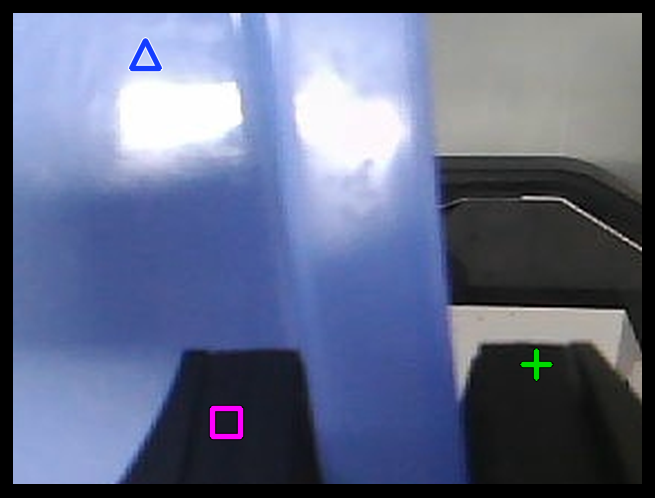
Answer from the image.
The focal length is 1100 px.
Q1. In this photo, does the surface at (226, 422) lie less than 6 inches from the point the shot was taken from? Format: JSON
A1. {"value": true}

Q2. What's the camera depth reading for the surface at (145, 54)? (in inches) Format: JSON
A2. {"value_in": 5.0}

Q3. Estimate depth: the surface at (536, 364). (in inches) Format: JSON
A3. {"value_in": 4.1}

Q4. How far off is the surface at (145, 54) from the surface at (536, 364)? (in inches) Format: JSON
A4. {"value_in": 2.3}

